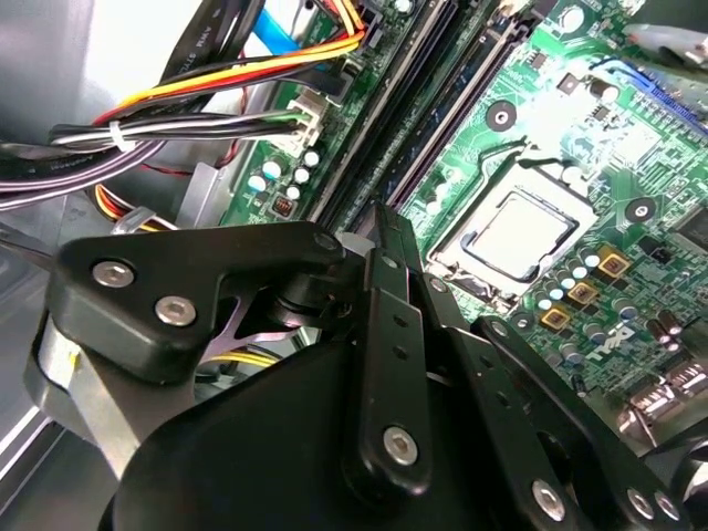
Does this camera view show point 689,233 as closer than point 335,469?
No

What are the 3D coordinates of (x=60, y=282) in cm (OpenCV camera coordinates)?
(-4.6, 0.3, 6.8)

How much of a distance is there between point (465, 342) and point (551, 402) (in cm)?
2.6

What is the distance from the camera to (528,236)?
0.193m

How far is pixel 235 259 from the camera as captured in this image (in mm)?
92

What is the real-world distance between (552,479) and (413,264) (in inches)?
2.95

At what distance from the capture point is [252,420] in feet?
0.209

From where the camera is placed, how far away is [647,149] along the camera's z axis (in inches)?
6.78

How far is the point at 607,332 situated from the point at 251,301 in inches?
7.73

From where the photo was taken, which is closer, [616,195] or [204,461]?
[204,461]

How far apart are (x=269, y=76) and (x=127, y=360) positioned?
9.2 centimetres

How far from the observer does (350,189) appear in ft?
0.619

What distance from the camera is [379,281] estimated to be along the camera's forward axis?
10.9cm

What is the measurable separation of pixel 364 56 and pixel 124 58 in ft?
0.362

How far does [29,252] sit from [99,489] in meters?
0.128

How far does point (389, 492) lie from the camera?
0.190 ft

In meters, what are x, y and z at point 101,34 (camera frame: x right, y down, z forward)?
(-0.110, -0.100, 0.189)

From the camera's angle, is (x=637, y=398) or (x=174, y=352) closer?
(x=174, y=352)

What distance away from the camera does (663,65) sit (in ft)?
0.427

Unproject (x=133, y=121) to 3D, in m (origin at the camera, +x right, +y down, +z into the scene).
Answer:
(-0.067, -0.043, 0.132)

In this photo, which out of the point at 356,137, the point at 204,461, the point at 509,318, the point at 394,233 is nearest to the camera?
the point at 204,461

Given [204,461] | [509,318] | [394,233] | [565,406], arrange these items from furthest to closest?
[509,318] → [394,233] → [565,406] → [204,461]

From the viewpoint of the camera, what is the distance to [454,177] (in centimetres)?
18.7
